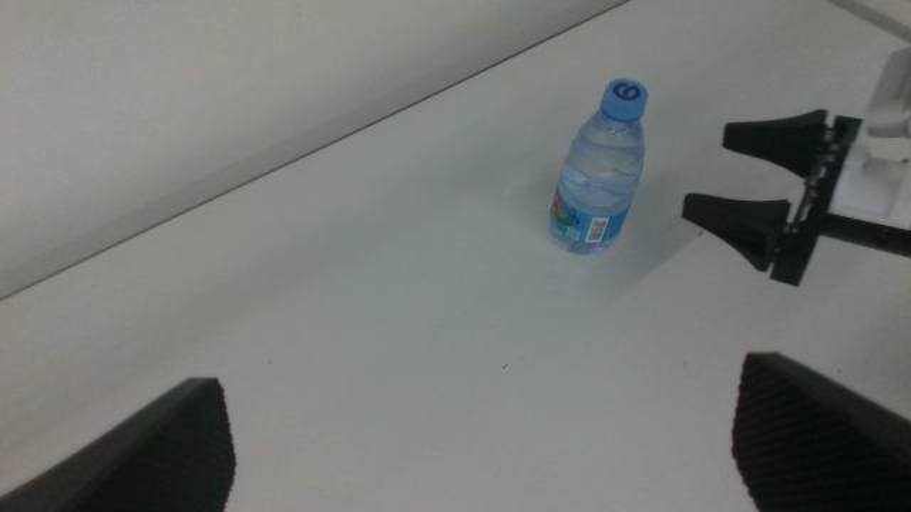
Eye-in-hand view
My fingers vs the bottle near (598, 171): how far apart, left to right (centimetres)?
About 10.8 cm right, I think.
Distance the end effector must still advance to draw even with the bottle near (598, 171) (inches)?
15.3 in along the approach axis.
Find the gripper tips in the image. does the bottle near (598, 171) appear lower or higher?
In the image, the bottle near (598, 171) appears higher than the gripper tips.
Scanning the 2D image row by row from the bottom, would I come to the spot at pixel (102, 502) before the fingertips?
Yes.
